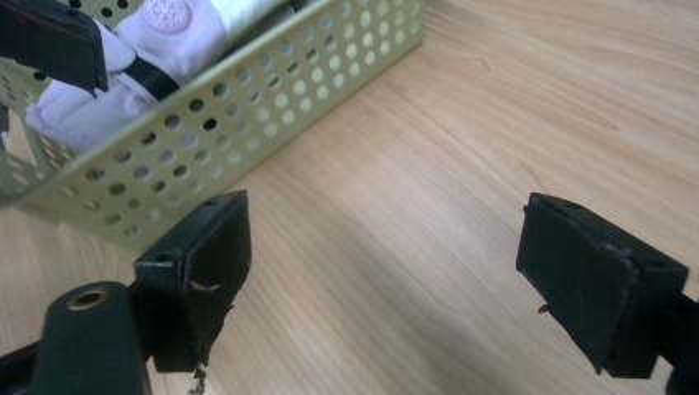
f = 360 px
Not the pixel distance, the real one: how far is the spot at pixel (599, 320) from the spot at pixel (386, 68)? 24 centimetres
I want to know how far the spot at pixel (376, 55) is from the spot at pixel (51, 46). 19 centimetres
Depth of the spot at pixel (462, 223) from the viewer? 20 centimetres
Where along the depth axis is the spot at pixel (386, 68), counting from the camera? 27 centimetres
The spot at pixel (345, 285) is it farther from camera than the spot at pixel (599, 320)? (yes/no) yes
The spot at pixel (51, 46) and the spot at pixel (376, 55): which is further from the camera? the spot at pixel (376, 55)
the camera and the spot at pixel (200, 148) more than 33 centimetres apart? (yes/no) no
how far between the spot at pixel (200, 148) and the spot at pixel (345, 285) 11 centimetres
